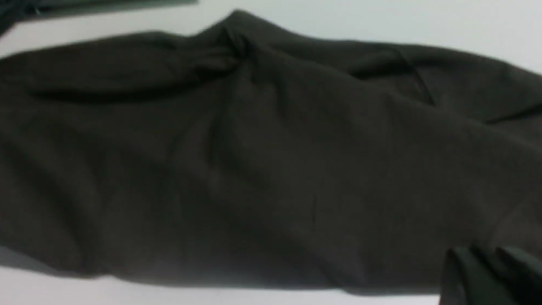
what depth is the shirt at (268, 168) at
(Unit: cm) Close to 35.3 cm.
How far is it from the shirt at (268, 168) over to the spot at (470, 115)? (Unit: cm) Looks like 15.0 cm.
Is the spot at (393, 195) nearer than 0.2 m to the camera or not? No.
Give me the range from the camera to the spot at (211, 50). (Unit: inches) About 17.5 in.
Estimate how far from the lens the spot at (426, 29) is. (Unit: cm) Approximately 42.3 cm.
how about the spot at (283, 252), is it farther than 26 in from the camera No.
